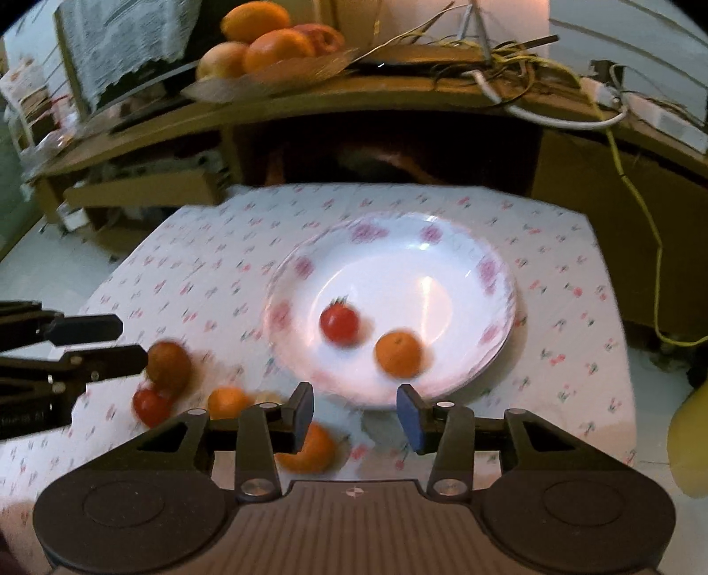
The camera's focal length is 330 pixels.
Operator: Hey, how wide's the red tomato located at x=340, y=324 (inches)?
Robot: 1.2in or so.
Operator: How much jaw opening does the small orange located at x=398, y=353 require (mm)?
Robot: Around 31mm, I'd say.
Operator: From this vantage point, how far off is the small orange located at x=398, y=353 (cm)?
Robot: The small orange located at x=398, y=353 sits about 19.4cm away.
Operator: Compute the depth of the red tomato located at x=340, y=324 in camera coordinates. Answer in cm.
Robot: 22.0cm.
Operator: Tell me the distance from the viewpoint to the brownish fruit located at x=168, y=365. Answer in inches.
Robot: 8.3in or so.
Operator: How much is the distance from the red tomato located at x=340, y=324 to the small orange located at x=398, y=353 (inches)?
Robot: It comes to 1.9in.
